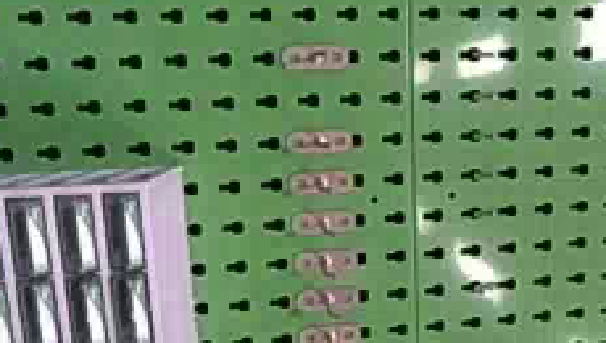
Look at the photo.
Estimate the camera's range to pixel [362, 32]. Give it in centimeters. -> The distance from the camera to pixel [362, 32] is 68.2 cm.
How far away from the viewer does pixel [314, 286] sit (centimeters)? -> Judging by eye, pixel [314, 286] is 71.9 cm from the camera.
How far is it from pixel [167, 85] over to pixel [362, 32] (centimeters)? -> The distance of pixel [167, 85] from pixel [362, 32] is about 23.4 cm.
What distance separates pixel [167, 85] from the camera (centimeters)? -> The depth of pixel [167, 85] is 69.2 cm.
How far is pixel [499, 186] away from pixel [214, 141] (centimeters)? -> A straight line from pixel [499, 186] to pixel [214, 141] would be 35.6 cm long.
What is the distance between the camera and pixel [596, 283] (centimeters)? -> Pixel [596, 283] is at a depth of 71.8 cm.
